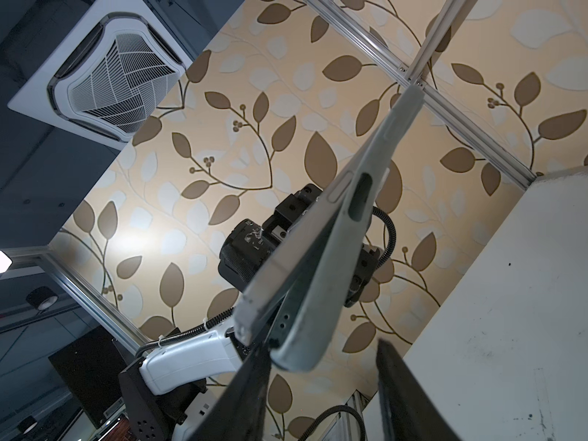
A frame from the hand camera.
I'd like the distance from the camera to pixel (559, 384).
a) 57.8 cm b) 27.7 cm c) 19.2 cm d) 40.0 cm
Answer: b
I'd like the distance from the camera to pixel (88, 99).
a) 291.2 cm b) 971.3 cm c) 159.4 cm d) 531.8 cm
Answer: c
I'd like the distance from the camera to pixel (99, 386).
a) 74.7 cm b) 25.8 cm c) 43.9 cm d) 15.1 cm
Answer: a
I'd like the distance from the camera to pixel (359, 130).
a) 140.7 cm b) 33.2 cm c) 16.1 cm d) 68.4 cm
Answer: d
I'd like the distance from the camera to pixel (46, 246).
a) 44.7 cm b) 76.5 cm
Answer: b
I'd like the distance from the camera to pixel (174, 184).
a) 47.0 cm b) 73.3 cm
Answer: b
I want to know how far pixel (514, 119) is from the camera.
a) 10.7 cm b) 51.9 cm c) 4.9 cm d) 23.6 cm
Answer: b
Calculate the distance from pixel (174, 184) to pixel (514, 119).
a) 22.8 cm b) 87.9 cm c) 11.6 cm d) 44.8 cm
Answer: b
